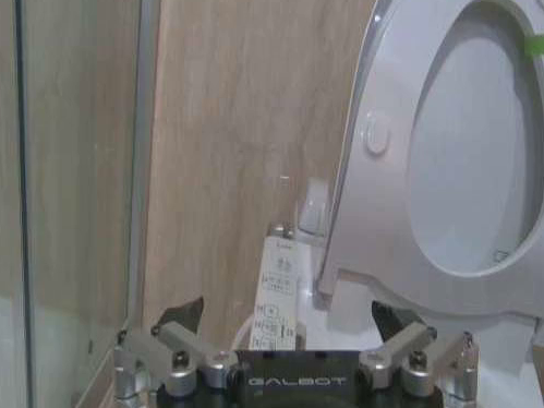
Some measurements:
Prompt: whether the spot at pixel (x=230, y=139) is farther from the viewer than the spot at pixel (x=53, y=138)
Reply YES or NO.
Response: YES

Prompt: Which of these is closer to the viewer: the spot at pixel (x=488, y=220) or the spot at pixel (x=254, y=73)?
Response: the spot at pixel (x=488, y=220)

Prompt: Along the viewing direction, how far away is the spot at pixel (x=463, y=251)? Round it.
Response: 0.55 metres

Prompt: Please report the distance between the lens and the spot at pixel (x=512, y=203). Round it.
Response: 0.54 metres

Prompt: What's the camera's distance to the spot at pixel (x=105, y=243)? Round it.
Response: 0.82 metres

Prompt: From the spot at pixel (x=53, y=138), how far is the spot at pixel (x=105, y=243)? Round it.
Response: 0.30 metres

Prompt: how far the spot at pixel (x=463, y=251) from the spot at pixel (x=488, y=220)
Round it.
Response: 0.05 metres

